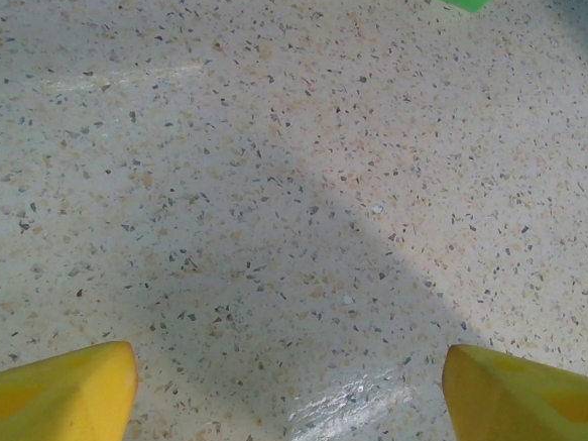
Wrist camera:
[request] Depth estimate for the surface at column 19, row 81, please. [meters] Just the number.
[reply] 0.131
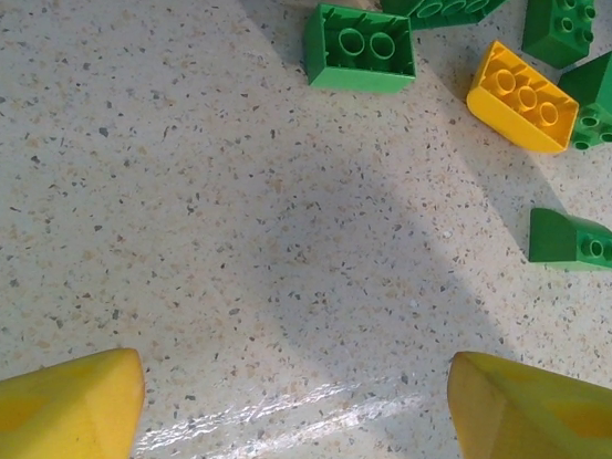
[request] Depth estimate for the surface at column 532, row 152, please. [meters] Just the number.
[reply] 0.256
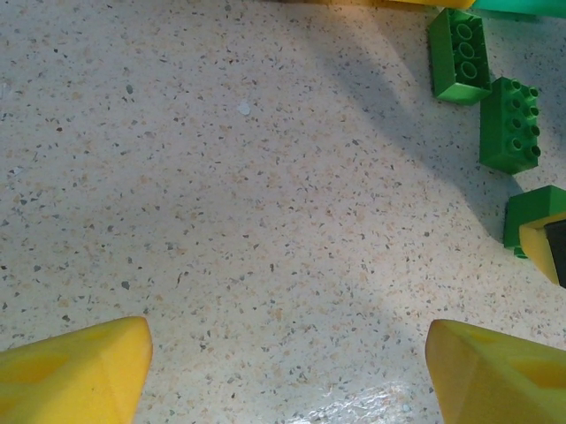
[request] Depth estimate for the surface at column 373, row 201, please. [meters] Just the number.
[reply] 0.214
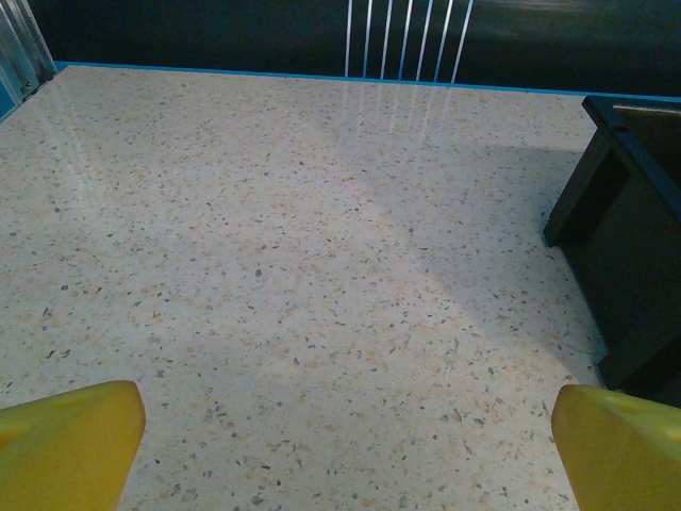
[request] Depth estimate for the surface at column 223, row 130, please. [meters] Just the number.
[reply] 0.324
